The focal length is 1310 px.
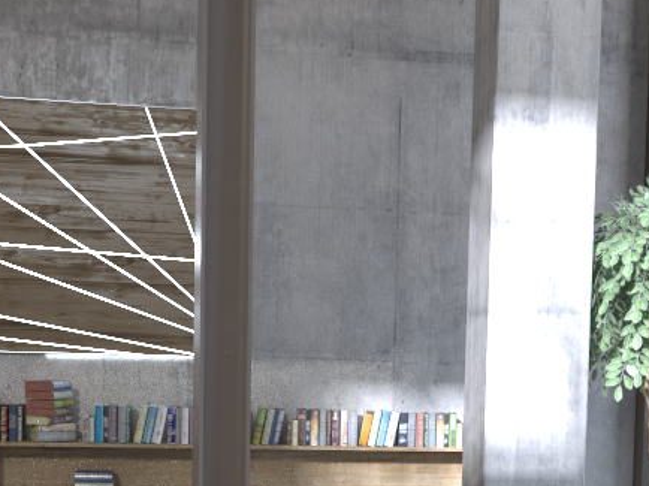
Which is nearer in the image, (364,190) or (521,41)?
(521,41)

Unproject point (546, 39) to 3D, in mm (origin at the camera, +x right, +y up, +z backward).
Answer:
(853, 773, -5102)

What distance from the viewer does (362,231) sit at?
8434mm

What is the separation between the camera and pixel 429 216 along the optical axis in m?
8.47

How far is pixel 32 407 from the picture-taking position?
26.0 ft

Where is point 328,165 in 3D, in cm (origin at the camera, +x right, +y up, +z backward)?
(3, 48, -845)

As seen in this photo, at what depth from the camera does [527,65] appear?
509 cm

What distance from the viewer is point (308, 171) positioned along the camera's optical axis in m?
8.43

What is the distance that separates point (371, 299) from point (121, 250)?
1558mm

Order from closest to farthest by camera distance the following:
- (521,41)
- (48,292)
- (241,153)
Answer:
1. (241,153)
2. (521,41)
3. (48,292)

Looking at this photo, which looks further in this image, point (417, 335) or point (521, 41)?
point (417, 335)

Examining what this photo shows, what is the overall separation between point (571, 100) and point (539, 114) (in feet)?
0.46

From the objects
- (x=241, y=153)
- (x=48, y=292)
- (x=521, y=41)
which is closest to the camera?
(x=241, y=153)

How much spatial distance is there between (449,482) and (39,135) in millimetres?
3294

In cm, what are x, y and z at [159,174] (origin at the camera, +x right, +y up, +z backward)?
(-99, 40, -835)

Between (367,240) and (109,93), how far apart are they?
1.78 meters

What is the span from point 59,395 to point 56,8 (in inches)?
91.7

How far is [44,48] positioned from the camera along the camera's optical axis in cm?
837

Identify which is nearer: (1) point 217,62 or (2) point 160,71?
(1) point 217,62

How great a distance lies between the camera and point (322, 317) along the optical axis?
8.38 metres

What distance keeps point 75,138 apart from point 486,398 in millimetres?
4106

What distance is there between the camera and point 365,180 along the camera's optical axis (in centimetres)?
846

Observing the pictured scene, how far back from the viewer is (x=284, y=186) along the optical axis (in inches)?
331
